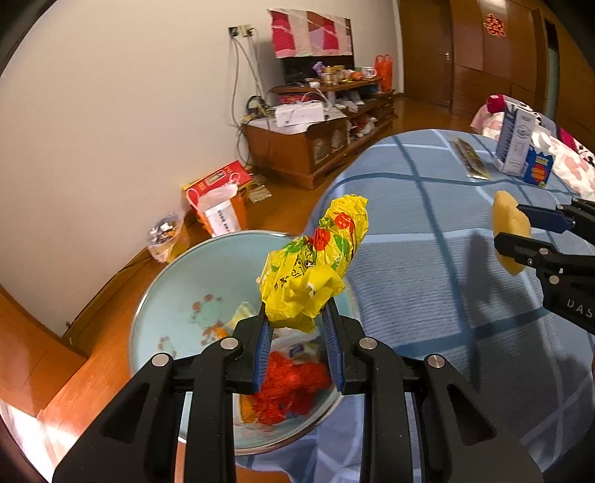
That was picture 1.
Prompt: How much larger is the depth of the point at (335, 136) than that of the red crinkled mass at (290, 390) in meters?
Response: 1.073 m.

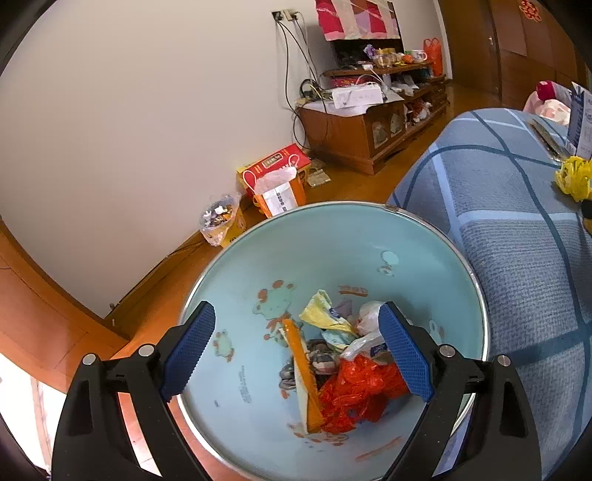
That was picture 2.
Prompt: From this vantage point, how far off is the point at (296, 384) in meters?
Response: 0.222 m.

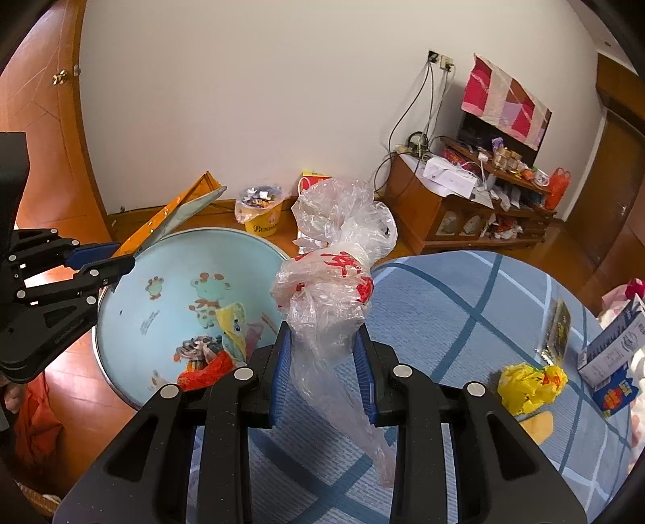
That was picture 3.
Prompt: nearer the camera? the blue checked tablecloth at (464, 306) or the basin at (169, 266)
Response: The blue checked tablecloth.

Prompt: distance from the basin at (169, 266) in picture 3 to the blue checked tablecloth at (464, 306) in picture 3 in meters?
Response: 0.346 m.

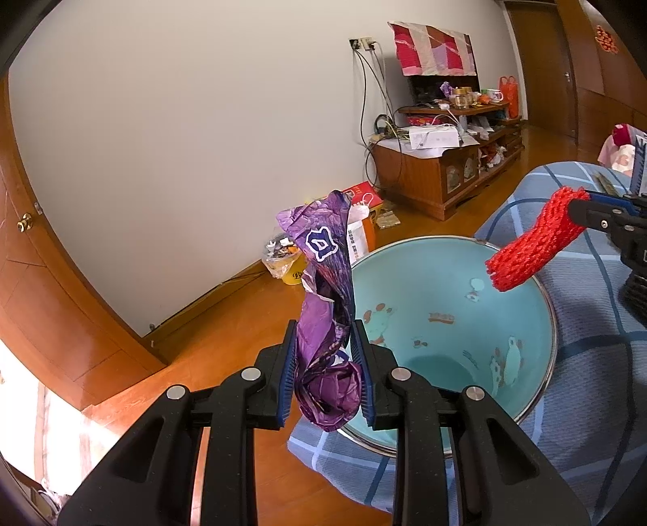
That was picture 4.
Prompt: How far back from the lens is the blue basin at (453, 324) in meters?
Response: 0.314 m.

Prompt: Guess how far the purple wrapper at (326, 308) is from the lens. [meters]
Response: 0.111 m.

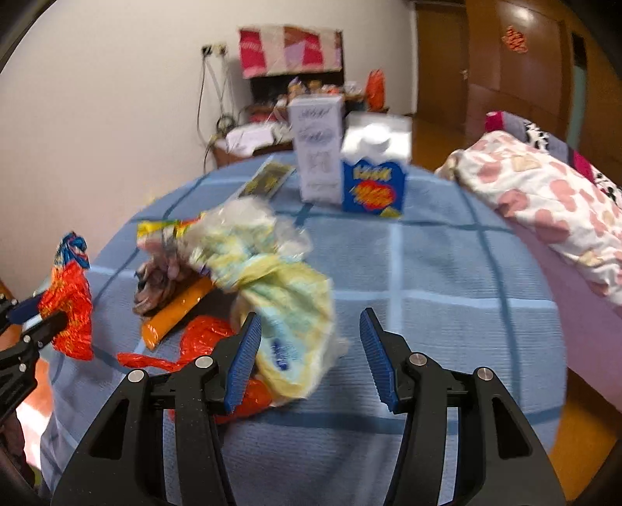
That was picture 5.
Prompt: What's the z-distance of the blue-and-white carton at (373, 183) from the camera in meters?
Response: 0.251 m.

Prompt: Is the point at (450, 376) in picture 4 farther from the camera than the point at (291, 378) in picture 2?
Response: Yes.

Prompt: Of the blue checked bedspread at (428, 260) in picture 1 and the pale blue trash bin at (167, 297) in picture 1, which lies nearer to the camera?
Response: The blue checked bedspread.

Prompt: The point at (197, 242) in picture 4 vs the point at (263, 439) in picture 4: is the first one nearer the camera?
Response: No.

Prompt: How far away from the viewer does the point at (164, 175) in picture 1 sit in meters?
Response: 1.053 m.

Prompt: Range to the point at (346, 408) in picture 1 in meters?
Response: 0.129 m.

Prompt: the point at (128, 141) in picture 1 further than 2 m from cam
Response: No.

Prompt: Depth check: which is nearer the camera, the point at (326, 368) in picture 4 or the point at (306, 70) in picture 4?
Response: The point at (326, 368) in picture 4.

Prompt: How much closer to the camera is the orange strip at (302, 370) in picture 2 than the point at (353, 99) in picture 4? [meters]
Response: 0.954 m.

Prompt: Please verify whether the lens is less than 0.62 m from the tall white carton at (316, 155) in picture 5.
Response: Yes.

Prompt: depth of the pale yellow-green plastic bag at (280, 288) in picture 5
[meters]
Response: 0.137 m.

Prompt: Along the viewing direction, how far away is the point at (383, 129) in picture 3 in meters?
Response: 1.203 m.

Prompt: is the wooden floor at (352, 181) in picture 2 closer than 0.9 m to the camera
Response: No.

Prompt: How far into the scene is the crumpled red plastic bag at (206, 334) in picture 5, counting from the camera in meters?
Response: 0.147 m.

